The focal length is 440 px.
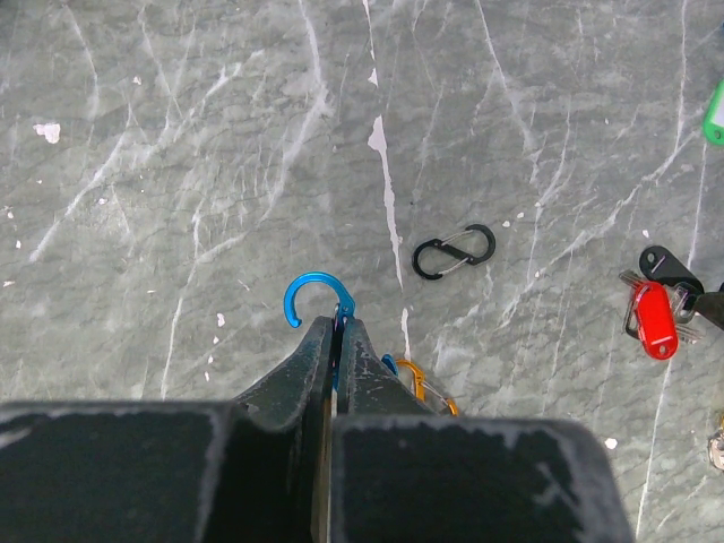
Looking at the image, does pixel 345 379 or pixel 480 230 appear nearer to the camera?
pixel 345 379

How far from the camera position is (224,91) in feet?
0.82

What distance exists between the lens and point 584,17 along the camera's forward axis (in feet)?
0.93

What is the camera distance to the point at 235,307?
9.47 inches

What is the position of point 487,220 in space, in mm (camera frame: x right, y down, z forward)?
(75, -32, 264)

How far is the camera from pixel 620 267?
27.3 cm

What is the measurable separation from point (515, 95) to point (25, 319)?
11.96 inches

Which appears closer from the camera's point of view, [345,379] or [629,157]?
[345,379]

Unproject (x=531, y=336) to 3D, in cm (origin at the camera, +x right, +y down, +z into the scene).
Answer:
(10.1, 3.7, 26.2)

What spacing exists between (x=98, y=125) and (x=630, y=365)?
0.34m

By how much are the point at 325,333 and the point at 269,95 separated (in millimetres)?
180

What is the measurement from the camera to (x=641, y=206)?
0.28 m

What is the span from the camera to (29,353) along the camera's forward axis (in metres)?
0.23

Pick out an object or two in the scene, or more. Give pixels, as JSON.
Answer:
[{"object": "blue carabiner clip", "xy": [308, 292]}]

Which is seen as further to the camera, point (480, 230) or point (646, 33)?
point (646, 33)

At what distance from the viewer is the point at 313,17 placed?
0.851 ft

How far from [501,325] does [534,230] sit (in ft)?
0.20

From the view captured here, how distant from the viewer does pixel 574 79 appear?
0.916 ft
